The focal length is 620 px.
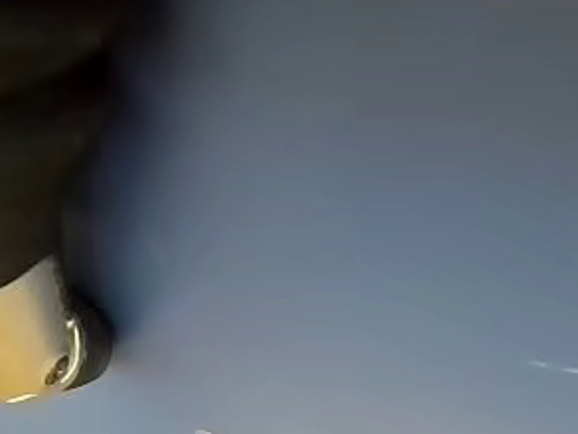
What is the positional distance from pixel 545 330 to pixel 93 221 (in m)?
0.066

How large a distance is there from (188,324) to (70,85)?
0.144ft

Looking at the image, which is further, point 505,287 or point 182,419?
point 182,419

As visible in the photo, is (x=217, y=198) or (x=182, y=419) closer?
(x=217, y=198)

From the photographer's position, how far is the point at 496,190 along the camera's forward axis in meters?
0.076

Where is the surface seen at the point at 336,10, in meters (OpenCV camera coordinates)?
(0.005, -0.023, 0.072)

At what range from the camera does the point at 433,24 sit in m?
0.070

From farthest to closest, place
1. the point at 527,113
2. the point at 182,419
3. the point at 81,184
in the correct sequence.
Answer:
the point at 182,419 → the point at 81,184 → the point at 527,113

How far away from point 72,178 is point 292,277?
35mm

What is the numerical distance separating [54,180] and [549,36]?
0.060 meters

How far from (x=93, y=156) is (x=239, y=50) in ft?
0.094

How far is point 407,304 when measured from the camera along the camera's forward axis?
8.6 cm

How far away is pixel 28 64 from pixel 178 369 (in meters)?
0.062

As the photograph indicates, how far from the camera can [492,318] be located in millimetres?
84

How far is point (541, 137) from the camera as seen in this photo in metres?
0.072

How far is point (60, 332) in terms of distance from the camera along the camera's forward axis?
0.097 meters

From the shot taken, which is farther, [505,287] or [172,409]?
[172,409]

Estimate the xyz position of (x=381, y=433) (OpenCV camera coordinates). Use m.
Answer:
(0.014, 0.034, 0.100)

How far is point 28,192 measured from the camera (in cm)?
7.7

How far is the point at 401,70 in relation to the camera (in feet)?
0.238

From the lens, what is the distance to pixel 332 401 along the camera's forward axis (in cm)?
9.9

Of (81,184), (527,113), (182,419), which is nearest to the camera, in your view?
(527,113)

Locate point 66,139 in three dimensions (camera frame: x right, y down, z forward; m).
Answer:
(-0.029, -0.010, 0.077)
